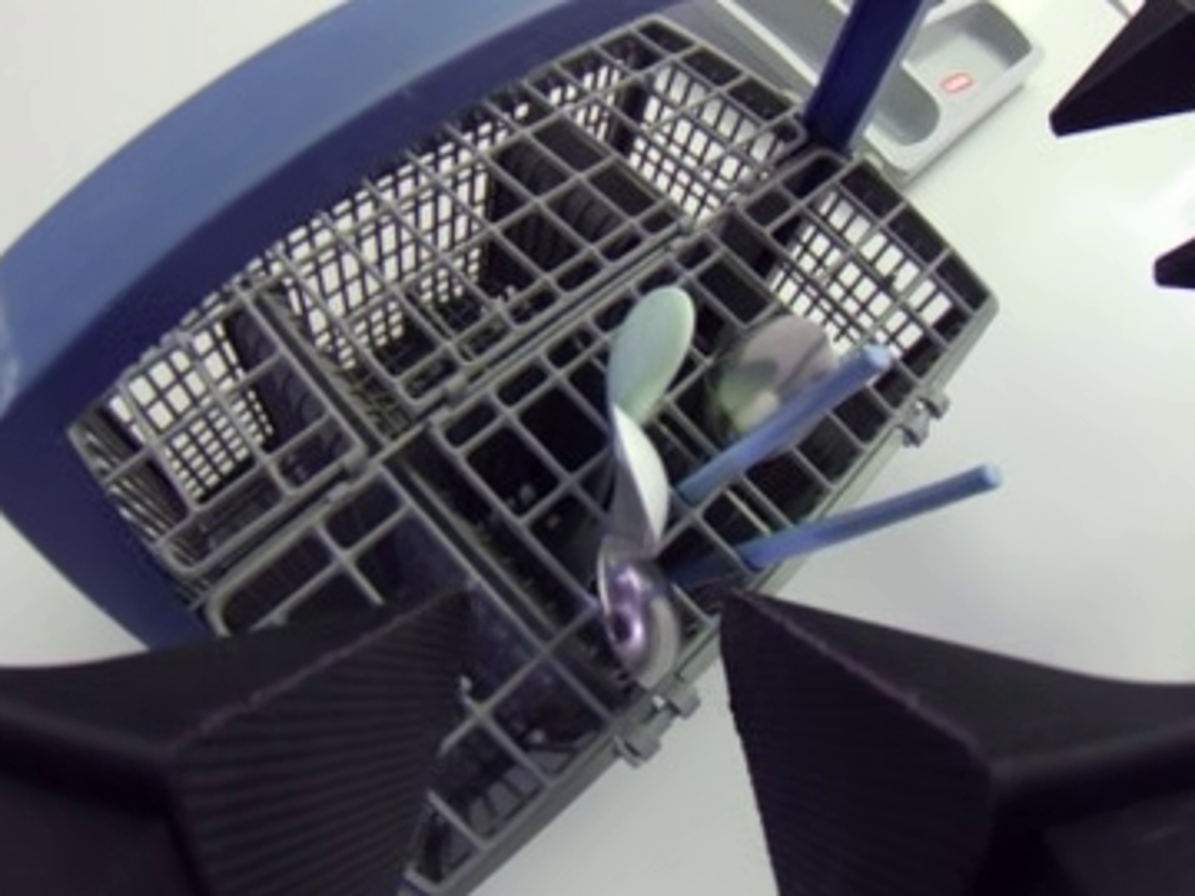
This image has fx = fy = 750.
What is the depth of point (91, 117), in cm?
31.4
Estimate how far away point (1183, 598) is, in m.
0.312
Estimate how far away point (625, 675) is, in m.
0.134
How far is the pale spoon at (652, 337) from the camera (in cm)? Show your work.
Actual size ≈ 2.4 cm
Edges: (615, 405), (680, 290)
Apparent size = √((680 - 615)² + (405 - 290)²) = 132 px
Distance from the camera = focal length × actual size / apparent size = 750 × 2.4 / 132 = 13.6 cm
